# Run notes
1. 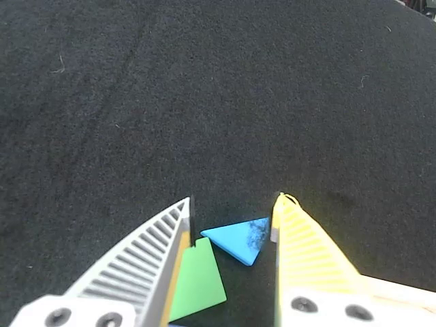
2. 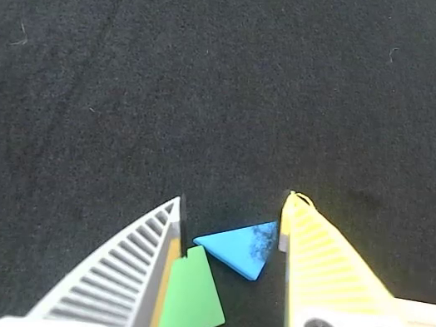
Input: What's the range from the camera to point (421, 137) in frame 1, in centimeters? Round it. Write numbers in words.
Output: Twenty-four centimetres.
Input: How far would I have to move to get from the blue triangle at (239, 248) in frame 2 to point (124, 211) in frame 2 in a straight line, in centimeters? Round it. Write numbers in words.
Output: Six centimetres.
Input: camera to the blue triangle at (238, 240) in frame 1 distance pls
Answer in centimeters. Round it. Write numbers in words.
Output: Eighteen centimetres.
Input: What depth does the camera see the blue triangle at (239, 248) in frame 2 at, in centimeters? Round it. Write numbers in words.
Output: Eighteen centimetres.
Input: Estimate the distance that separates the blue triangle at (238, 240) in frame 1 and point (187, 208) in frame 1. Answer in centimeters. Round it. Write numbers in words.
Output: Seven centimetres.
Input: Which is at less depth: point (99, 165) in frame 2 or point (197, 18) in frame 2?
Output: Point (99, 165) in frame 2.
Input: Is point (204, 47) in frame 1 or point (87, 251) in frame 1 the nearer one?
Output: Point (87, 251) in frame 1.
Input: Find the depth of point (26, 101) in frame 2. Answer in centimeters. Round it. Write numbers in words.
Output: Eighteen centimetres.
